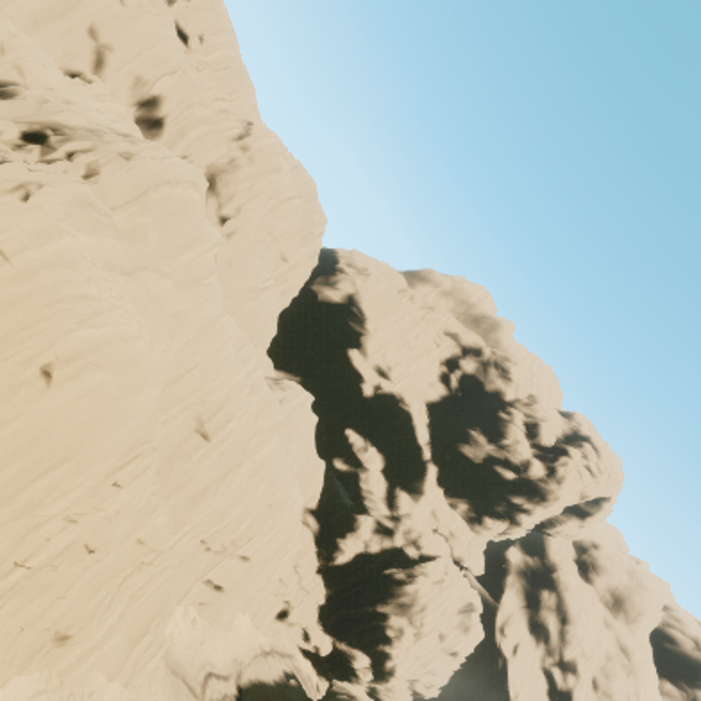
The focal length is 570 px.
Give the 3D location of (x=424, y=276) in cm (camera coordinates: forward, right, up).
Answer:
(7337, 857, 872)

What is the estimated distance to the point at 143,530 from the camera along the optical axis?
21.9 metres

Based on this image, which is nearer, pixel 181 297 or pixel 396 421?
pixel 181 297

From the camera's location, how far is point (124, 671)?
23.1 m

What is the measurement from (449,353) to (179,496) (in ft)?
153

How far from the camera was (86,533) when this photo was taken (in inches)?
660

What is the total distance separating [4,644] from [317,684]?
147ft

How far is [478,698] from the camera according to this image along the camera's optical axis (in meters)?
62.5

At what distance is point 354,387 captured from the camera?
6119cm

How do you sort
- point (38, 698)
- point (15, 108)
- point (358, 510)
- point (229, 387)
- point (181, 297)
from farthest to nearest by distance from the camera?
point (358, 510), point (229, 387), point (181, 297), point (15, 108), point (38, 698)

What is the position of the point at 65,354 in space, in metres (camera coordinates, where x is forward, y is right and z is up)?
(13.22, -6.99, -0.10)

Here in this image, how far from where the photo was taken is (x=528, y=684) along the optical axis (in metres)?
63.3

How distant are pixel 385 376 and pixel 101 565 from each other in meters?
44.7

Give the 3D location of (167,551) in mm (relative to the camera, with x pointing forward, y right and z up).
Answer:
(23898, -8174, -8994)

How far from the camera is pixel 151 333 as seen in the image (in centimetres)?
2060

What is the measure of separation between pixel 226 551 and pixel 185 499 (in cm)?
1002

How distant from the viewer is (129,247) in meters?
20.3

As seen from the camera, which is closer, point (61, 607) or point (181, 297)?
point (61, 607)

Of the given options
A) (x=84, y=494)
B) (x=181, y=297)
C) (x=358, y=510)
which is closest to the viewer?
(x=84, y=494)

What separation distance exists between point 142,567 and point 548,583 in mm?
66779

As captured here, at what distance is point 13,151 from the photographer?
18015 millimetres

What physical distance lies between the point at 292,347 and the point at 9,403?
49.9 metres

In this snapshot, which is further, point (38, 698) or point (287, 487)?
point (287, 487)
